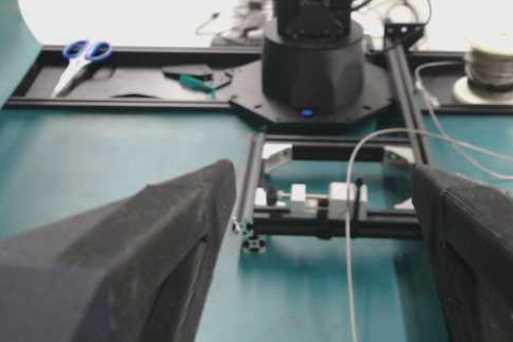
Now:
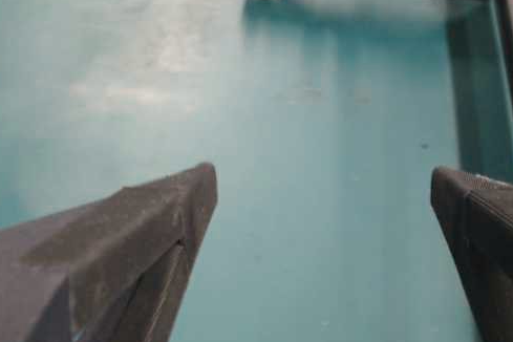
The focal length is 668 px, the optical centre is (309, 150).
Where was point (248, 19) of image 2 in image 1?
[242, 270]
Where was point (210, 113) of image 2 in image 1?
out of view
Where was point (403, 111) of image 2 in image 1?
[365, 332]
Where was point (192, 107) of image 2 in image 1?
out of view
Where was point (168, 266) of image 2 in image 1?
on the gripper
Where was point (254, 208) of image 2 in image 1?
out of view
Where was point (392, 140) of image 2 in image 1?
out of view
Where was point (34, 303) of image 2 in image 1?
on the gripper
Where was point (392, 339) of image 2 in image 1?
out of view
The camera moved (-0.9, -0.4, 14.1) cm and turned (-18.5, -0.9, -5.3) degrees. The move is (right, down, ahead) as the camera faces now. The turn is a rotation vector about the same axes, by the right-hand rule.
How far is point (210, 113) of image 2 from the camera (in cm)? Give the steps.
Same point in image 1: out of view, so can't triangulate
Estimated depth ≈ 36.9 cm
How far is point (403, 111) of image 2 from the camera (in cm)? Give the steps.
Same point in image 1: (365, 332)
Lens distortion: small
Corrected for the turn = (365, 332) rotated by (18.5, 0.9, 5.3) degrees = (367, 117)
Parallax in x = 367 - 403 = -36 px
Pixels from centre = 367 - 309 = 58 px
Depth = (focal length · move right - pixels from centre · move ahead) / parallax = (668 · (-0.9) - 58 · 14.1) / (-36) = (-601.2 - 817.8) / (-36) = -1419 / (-36) = 39.4 cm
